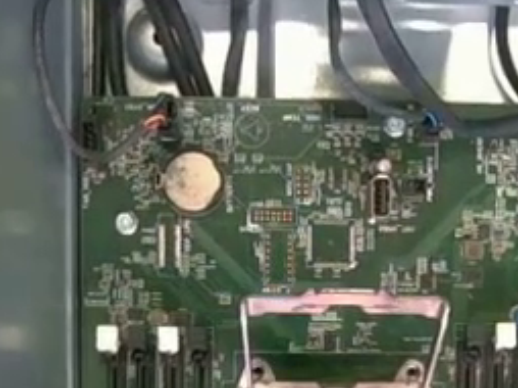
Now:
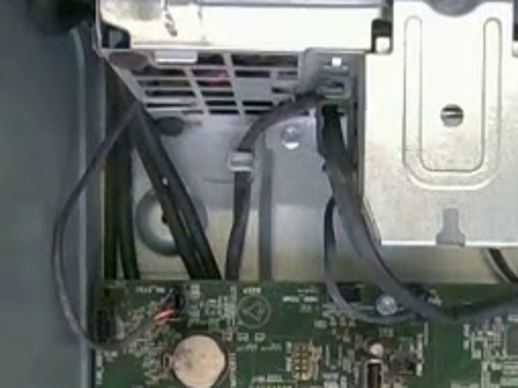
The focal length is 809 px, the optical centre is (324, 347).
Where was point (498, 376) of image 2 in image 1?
[514, 203]
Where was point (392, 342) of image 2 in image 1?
[400, 164]
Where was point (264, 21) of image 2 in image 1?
out of view
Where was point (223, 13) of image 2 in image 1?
out of view
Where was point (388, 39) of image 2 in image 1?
out of view
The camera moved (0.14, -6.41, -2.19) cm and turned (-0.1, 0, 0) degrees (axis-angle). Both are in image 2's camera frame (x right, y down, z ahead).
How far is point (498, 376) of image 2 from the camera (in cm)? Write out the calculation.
Match in image 1: (514, 203)
Lens distortion: small
Corrected for the turn = (514, 203) rotated by (0.1, 0, 0) degrees = (514, 202)
Disparity in y = 202 − 376 = -174 px
Pixels from centre = 202 − 347 = -145 px
Depth = (focal length × move down − pixels from centre × move ahead) / disparity = (809 × (-6.41) − (-145) × (-2.19)) / (-174) = (-5185.69 − 317.55) / (-174) = -5503.24 / (-174) = 31.6 cm
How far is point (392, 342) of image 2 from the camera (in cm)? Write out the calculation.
Match in image 1: (400, 164)
Lens distortion: small
Corrected for the turn = (400, 164) rotated by (0.1, 0, 0) degrees = (400, 163)
Disparity in y = 163 − 342 = -179 px
Pixels from centre = 163 − 347 = -184 px
Depth = (focal length × move down − pixels from centre × move ahead) / disparity = (809 × (-6.41) − (-184) × (-2.19)) / (-179) = (-5185.69 − 402.96) / (-179) = -5588.65 / (-179) = 31.2 cm
